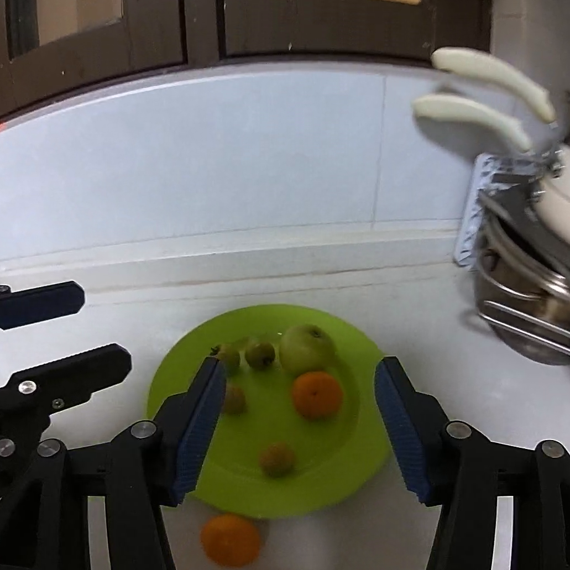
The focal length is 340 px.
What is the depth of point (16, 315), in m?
0.129
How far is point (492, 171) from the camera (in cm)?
34.6
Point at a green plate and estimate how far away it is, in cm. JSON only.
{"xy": [339, 451], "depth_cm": 24.2}
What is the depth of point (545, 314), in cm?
26.7
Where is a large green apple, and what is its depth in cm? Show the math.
Pixel: (306, 346)
Endpoints: (278, 355), (333, 342)
Apparent span = √((333 - 278)² + (355 - 342)²) = 57 px
Physical span ≈ 5.1 cm
Depth = focal length · physical span / apparent span = 340 · 5.1 / 57 = 30.4 cm
